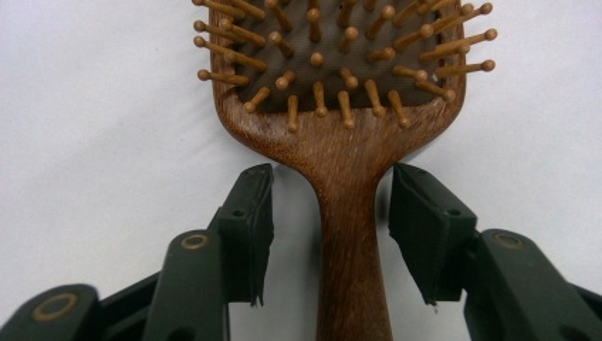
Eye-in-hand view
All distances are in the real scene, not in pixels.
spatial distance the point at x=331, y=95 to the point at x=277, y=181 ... 4.2 centimetres
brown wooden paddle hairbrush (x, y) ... x=341, y=107
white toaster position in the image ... no white toaster in this image
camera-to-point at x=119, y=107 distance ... 11.5 centimetres
